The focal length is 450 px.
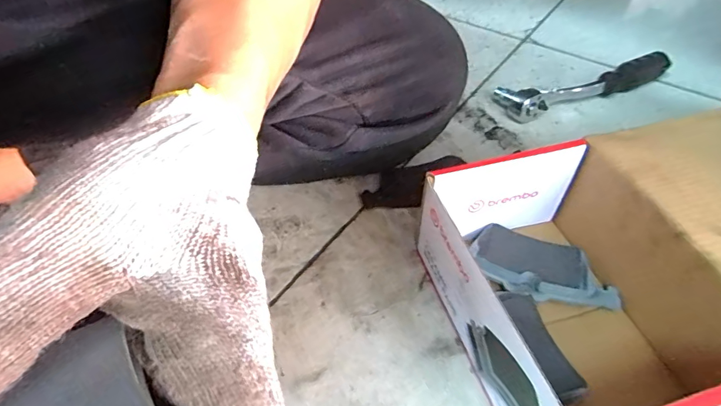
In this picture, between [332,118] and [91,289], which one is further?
[332,118]

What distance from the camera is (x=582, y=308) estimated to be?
0.303 meters

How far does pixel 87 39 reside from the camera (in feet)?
0.867

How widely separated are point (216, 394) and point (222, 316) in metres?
0.019

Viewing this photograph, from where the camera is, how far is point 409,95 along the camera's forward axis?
12.11 inches

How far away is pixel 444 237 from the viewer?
0.913 feet

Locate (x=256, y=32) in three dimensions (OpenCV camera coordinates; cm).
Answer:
(-4.8, -7.8, 20.5)

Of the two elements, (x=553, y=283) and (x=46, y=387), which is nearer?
(x=46, y=387)

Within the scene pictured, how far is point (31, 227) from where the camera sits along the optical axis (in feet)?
0.355

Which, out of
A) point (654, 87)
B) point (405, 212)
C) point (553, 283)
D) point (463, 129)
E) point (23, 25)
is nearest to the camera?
point (23, 25)

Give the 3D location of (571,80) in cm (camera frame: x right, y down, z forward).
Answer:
(24.5, -14.2, 51.4)

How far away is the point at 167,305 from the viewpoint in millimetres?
115

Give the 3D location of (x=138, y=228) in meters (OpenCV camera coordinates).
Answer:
(-0.059, 0.007, 0.119)

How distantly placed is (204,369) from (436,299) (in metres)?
0.229

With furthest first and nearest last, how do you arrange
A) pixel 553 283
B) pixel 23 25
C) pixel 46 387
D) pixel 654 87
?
pixel 654 87, pixel 553 283, pixel 23 25, pixel 46 387

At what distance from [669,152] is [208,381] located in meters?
0.324

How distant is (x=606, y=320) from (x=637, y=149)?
118 mm

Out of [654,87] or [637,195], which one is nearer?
[637,195]

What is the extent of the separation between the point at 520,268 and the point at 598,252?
0.213ft

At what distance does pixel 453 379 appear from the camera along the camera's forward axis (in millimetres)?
279

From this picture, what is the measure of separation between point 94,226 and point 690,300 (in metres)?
0.301

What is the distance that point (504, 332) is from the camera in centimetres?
22.4

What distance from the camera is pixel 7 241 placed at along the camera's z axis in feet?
0.346
